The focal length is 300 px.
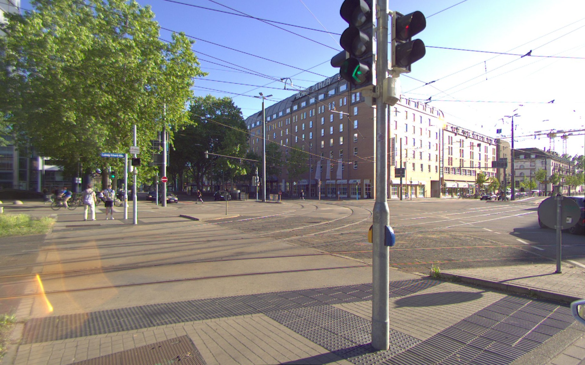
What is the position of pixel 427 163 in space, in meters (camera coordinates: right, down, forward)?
(33.07, -5.19, 74.90)

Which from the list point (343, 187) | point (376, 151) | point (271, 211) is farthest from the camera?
point (343, 187)

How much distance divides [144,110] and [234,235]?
25576 mm

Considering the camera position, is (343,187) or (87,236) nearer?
(87,236)

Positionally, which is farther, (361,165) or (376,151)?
(361,165)

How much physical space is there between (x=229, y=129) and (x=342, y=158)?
25444 mm

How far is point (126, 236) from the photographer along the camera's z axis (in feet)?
33.6

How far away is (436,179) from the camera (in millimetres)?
78334

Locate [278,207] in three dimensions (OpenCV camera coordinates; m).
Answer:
(-1.28, 1.80, 24.43)

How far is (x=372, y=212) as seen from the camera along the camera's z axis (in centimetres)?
292

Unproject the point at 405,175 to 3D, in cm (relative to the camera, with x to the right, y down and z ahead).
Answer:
(2493, -189, 6750)

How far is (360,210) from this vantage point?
850 inches

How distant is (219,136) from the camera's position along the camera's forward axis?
6166 cm

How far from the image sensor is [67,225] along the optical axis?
1281cm

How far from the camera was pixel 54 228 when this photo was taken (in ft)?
38.2

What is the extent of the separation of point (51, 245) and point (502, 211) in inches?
998

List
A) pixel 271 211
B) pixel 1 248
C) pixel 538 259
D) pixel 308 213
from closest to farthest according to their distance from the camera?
pixel 538 259, pixel 1 248, pixel 308 213, pixel 271 211

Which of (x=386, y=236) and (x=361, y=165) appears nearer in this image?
(x=386, y=236)

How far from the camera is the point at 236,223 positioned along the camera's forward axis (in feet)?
45.5

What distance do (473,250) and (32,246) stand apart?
1223 cm

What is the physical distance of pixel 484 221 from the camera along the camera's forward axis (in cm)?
1504

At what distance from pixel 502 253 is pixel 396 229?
14.4 feet

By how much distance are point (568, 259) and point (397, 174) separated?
198 ft
